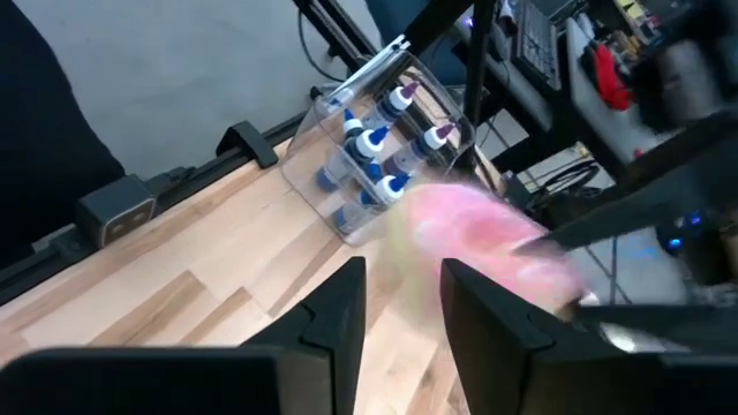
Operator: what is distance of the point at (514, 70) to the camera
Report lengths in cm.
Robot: About 91.2 centimetres
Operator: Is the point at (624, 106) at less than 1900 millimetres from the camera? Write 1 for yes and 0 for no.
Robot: 1
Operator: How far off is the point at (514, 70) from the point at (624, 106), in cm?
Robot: About 35.8 centimetres
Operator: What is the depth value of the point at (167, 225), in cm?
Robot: About 34.2 centimetres
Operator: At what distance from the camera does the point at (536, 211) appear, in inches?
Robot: About 24.7 inches
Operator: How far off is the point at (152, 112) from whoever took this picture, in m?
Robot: About 1.261 metres
